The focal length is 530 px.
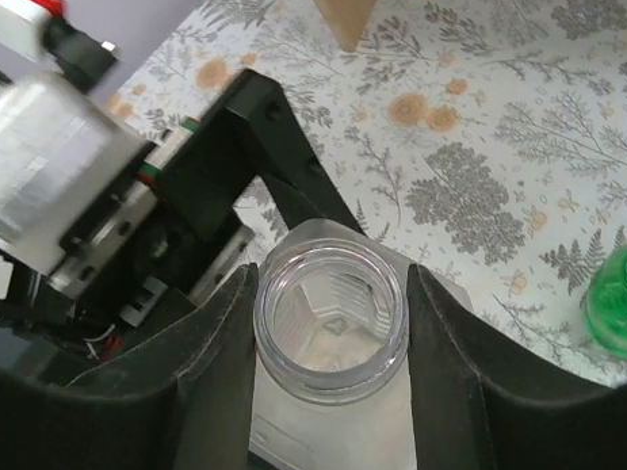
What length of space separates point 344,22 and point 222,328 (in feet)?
1.75

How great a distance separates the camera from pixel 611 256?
322mm

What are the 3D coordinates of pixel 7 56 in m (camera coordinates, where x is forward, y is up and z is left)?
(0.667, 0.223, 0.381)

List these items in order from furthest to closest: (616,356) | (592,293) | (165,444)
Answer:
(616,356) > (592,293) > (165,444)

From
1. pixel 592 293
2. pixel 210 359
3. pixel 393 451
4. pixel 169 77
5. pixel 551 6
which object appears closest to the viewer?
pixel 210 359

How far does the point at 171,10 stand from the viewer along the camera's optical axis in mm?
761

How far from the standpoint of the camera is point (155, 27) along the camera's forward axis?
30.05 inches

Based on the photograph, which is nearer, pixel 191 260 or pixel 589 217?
pixel 191 260

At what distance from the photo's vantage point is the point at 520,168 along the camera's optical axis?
478 millimetres

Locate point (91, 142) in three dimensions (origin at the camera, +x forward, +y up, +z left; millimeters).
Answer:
(165, 28, 68)

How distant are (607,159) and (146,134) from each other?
53.9 cm

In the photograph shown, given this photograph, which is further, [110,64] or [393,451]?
[393,451]

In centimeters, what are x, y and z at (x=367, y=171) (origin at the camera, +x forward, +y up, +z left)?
(54.4, 6.6, -5.6)

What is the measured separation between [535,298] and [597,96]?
198 mm

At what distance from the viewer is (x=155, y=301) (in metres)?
0.23

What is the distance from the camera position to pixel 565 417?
4.5 centimetres

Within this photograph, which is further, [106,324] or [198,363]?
[106,324]

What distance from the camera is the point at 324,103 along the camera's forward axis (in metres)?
0.60

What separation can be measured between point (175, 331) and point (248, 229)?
0.18m

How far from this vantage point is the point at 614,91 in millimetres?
464

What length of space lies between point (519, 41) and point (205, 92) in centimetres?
38.3

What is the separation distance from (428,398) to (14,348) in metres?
0.68

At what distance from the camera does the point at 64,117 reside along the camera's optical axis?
0.507ft
